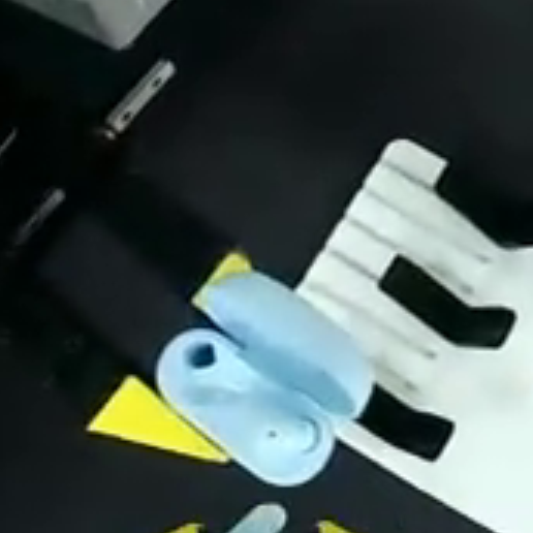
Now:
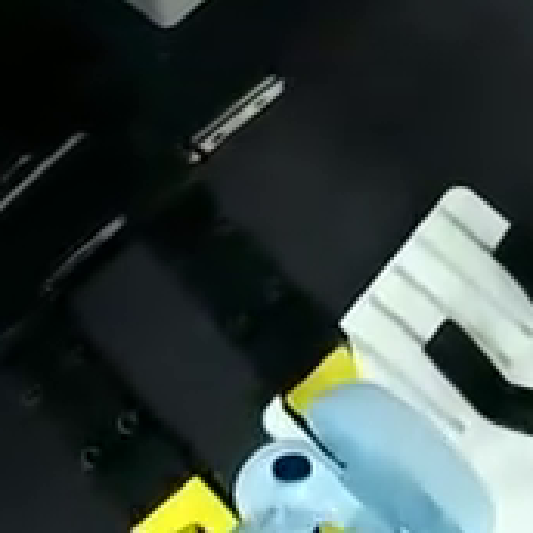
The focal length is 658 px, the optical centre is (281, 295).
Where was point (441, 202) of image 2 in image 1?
[383, 155]
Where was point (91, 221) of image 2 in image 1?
[34, 194]
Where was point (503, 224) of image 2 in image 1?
[440, 163]
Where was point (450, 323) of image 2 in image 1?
[401, 258]
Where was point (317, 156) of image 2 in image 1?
[266, 136]
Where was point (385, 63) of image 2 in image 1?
[318, 43]
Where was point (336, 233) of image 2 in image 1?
[292, 200]
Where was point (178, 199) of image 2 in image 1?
[97, 166]
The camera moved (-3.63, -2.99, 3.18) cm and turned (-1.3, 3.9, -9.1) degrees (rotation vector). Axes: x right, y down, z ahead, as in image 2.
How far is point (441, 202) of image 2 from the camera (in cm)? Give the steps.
In image 1: (383, 155)
Lens distortion: small
Without the rotation = (383, 155) rotated by (1.3, -3.9, 9.1) degrees = (360, 155)
Shift in x = 360 − 441 = -81 px
Pixels from centre = 360 − 281 = 79 px
Depth = (focal length × move right − pixels from centre × move ahead) / shift = (658 × (-3.63) − 79 × 3.18) / (-81) = (-2388.54 − 251.22) / (-81) = -2639.76 / (-81) = 32.6 cm
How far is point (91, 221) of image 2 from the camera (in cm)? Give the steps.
In image 1: (34, 194)
Lens distortion: too large to triangulate
Estimated depth ≈ 15.1 cm
